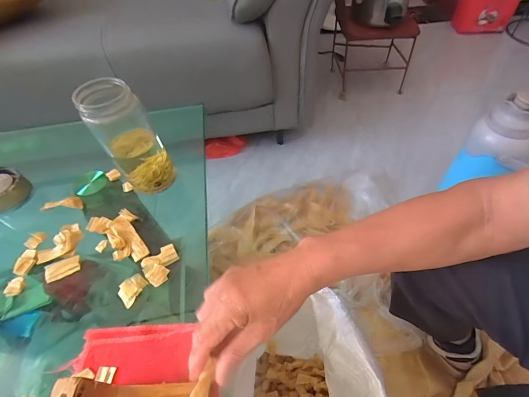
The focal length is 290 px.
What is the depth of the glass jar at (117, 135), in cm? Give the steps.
Endpoints: (89, 80), (167, 188)
Actual size ~ 18.3 cm
Size in the image = sqrt((167 - 89)**2 + (188 - 80)**2) = 133 px
Distance = focal length * actual size / size in the image = 290 * 18.3 / 133 = 39.9 cm
